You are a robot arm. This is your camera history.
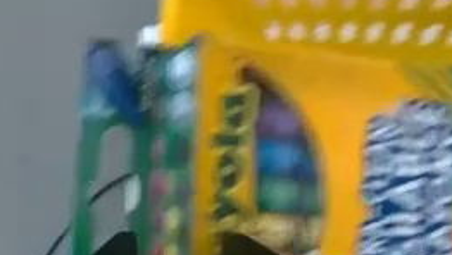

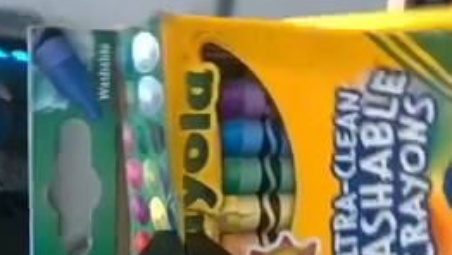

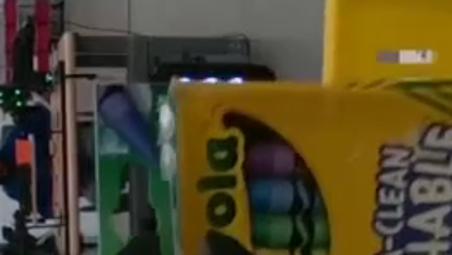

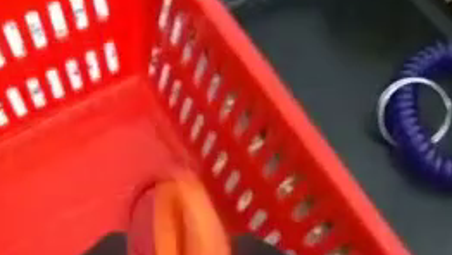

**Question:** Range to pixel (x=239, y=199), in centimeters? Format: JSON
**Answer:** {"estimate_cm": 17.4}

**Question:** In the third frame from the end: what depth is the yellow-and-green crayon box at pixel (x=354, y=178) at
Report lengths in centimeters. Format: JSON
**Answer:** {"estimate_cm": 13.2}

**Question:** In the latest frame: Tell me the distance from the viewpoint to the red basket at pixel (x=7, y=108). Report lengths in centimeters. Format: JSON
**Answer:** {"estimate_cm": 17.7}

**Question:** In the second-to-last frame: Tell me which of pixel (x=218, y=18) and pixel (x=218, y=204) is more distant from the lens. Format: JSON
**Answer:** {"estimate": "pixel (x=218, y=18)"}

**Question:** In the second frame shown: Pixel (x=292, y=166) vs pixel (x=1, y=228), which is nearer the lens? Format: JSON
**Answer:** {"estimate": "pixel (x=292, y=166)"}

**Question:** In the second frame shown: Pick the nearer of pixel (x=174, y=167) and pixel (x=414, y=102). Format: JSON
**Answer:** {"estimate": "pixel (x=174, y=167)"}

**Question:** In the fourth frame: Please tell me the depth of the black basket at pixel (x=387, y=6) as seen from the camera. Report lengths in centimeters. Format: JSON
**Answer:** {"estimate_cm": 22.6}

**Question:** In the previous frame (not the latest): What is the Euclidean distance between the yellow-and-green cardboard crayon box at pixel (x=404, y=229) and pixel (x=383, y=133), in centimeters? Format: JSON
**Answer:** {"estimate_cm": 2.2}

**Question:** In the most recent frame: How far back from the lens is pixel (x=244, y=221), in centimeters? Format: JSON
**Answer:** {"estimate_cm": 17.6}

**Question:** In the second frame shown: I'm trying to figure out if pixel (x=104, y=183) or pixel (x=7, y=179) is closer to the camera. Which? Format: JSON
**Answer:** {"estimate": "pixel (x=104, y=183)"}

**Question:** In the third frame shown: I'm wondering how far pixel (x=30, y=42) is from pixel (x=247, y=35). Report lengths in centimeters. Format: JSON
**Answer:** {"estimate_cm": 171.6}

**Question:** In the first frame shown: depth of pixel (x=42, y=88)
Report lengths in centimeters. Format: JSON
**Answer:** {"estimate_cm": 132.0}

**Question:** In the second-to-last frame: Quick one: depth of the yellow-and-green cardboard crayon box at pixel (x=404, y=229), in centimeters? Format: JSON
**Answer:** {"estimate_cm": 13.0}

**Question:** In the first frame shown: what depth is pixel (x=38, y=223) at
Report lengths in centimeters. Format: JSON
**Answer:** {"estimate_cm": 129.2}

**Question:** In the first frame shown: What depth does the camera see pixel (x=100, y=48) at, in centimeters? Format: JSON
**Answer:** {"estimate_cm": 13.1}

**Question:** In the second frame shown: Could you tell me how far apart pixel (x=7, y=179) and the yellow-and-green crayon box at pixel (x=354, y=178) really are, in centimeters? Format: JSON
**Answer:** {"estimate_cm": 239.4}

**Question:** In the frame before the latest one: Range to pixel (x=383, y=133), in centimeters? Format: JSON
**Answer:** {"estimate_cm": 13.1}

